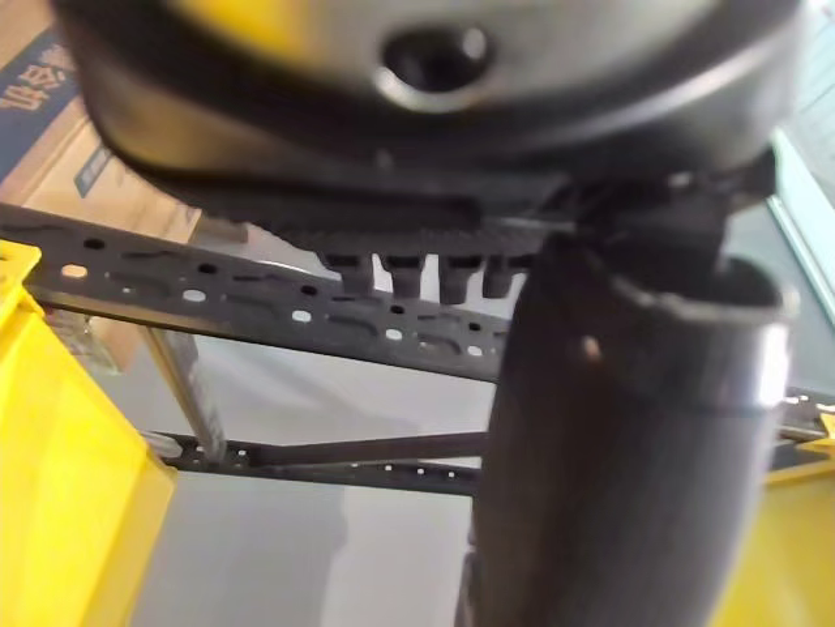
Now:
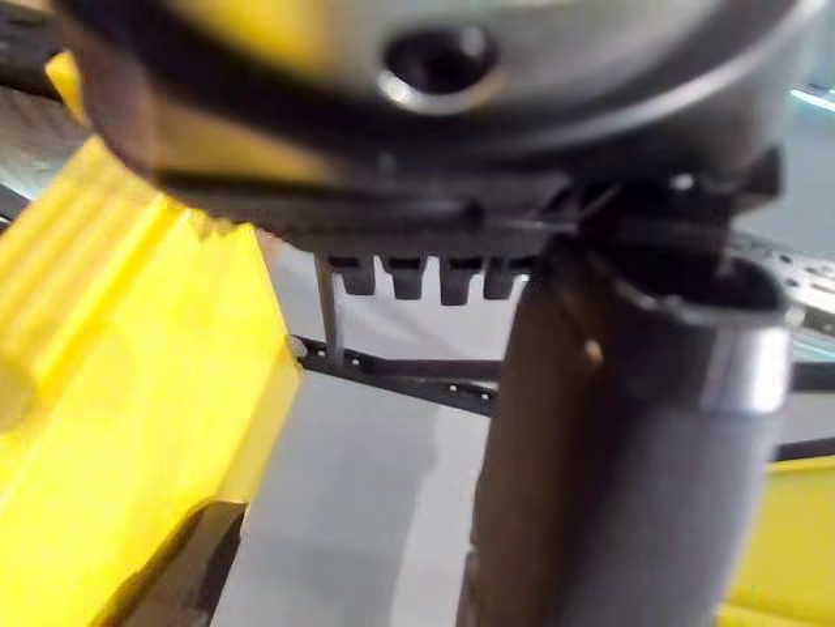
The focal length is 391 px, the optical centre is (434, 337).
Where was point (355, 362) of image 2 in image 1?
[242, 453]
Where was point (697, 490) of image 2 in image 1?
moved
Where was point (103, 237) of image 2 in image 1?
out of view
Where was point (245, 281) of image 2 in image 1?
[79, 422]
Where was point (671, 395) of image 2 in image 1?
on the gripper
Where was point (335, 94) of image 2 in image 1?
on the gripper
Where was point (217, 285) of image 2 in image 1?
[36, 445]
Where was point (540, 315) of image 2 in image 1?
on the gripper
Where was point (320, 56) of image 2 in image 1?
moved
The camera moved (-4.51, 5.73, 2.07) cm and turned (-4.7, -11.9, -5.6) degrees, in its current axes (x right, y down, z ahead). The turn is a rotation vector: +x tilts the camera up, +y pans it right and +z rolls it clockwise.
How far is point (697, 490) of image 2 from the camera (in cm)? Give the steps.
Match in image 1: it moved, so can't triangulate
Depth ≈ 4.8 cm
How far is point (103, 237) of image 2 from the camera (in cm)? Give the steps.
Match in image 1: out of view, so can't triangulate
Depth ≈ 17.4 cm
